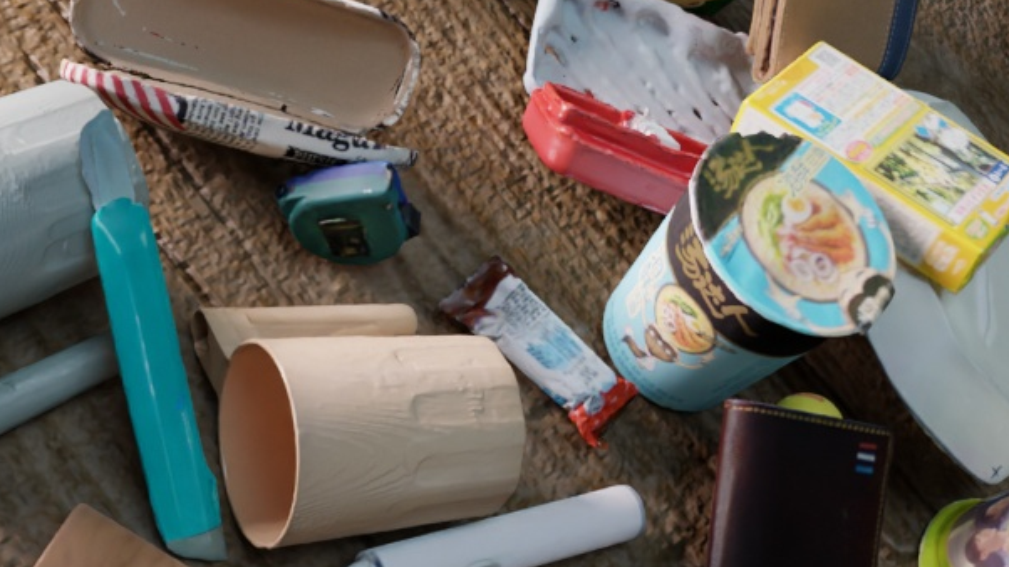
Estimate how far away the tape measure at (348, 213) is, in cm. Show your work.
Edges: (281, 213), (418, 213)
Physical size ≈ 6.2 cm
Apparent size = 418 - 281 = 137 px
Focal length ≈ 1540 px
Distance = focal length × physical size / apparent size = 1540 × 6.2 / 137 = 69.7 cm
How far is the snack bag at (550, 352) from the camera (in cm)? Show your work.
Edges: (466, 281), (615, 415)
Physical size ≈ 9.6 cm
Apparent size = √((615 - 466)² + (415 - 281)²) = 200 px
Distance = focal length × physical size / apparent size = 1540 × 9.6 / 200 = 73.9 cm
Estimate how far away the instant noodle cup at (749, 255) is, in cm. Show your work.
Edges: (830, 154), (665, 407)
Physical size ≈ 14.5 cm
Apparent size = √((830 - 665)² + (407 - 154)²) = 302 px
Distance = focal length × physical size / apparent size = 1540 × 14.5 / 302 = 73.9 cm
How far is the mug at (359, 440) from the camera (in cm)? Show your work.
Edges: (218, 425), (526, 425)
Physical size ≈ 13.0 cm
Apparent size = 526 - 218 = 308 px
Distance = focal length × physical size / apparent size = 1540 × 13.0 / 308 = 65.0 cm
